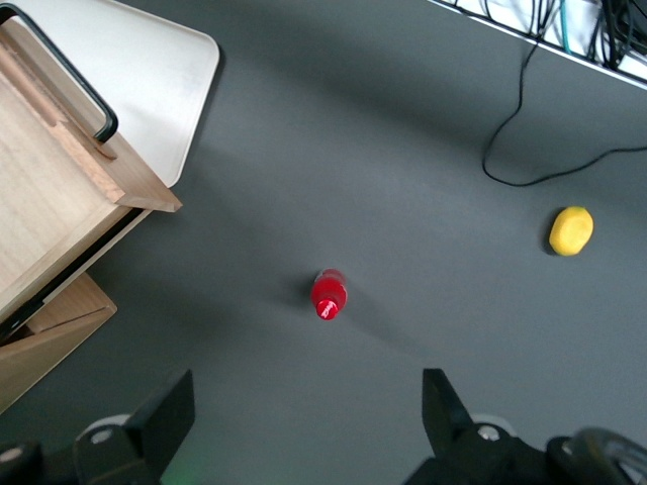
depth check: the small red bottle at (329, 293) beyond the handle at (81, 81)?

Yes.

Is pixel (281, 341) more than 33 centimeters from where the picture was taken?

Yes.

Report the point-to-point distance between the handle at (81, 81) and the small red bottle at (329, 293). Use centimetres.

36.5 centimeters.

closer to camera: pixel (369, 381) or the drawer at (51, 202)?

The drawer at (51, 202).

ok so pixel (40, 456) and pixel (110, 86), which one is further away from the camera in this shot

Pixel (110, 86).

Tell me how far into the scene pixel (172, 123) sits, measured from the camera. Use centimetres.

65.3 centimeters.

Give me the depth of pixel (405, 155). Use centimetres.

65.2 centimeters.

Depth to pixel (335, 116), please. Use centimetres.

64.9 centimeters.

